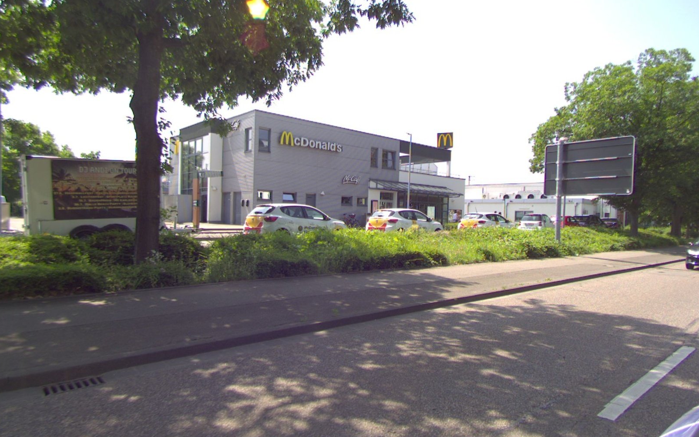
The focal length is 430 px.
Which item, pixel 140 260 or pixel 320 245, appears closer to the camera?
pixel 140 260

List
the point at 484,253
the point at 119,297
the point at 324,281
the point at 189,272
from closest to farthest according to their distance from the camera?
the point at 119,297, the point at 324,281, the point at 189,272, the point at 484,253

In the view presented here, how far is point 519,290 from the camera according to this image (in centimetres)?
1015

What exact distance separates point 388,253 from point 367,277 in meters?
1.93

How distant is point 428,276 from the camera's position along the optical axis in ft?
35.1

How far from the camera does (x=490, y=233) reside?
18072 millimetres

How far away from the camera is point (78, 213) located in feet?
33.7

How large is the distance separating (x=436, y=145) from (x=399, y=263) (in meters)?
32.5

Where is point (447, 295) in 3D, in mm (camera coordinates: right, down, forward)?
(1884, 1434, 8465)

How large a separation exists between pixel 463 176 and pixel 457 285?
126 feet

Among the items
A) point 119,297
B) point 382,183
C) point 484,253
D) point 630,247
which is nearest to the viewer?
point 119,297

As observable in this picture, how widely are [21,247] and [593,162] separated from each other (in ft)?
67.8

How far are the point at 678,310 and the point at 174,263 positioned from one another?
954cm

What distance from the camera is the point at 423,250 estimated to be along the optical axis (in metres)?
12.9

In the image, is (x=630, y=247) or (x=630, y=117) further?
(x=630, y=117)

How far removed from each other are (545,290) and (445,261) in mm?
3660

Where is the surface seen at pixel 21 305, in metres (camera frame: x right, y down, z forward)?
(-4.61, 1.18, 5.81)

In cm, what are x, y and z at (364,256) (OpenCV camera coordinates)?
(37, 94, 1124)

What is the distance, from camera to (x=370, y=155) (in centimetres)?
3688

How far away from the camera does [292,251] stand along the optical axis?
1009cm

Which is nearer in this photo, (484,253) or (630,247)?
(484,253)

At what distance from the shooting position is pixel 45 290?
653 centimetres

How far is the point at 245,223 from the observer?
14536mm
